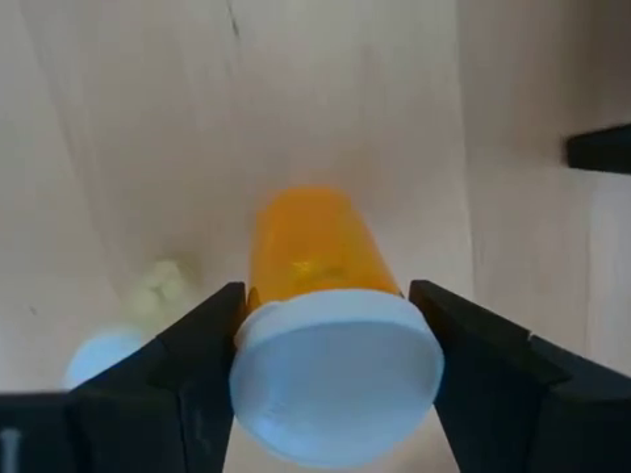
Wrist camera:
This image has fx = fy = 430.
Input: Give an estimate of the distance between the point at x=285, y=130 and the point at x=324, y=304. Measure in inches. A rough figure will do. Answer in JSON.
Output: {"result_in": 3}
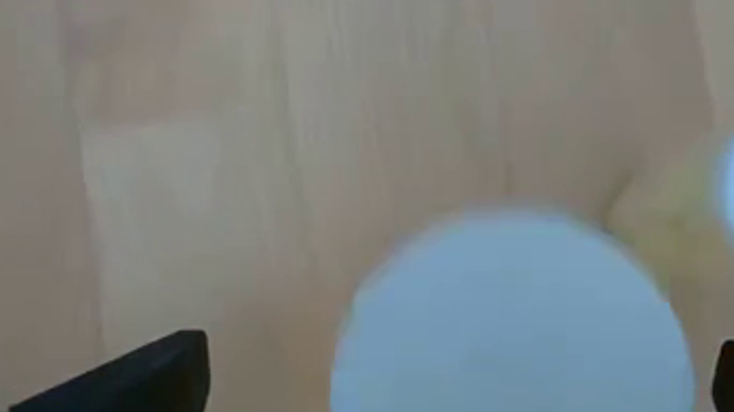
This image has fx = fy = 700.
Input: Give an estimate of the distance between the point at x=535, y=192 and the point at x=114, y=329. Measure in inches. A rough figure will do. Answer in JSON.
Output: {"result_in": 4}
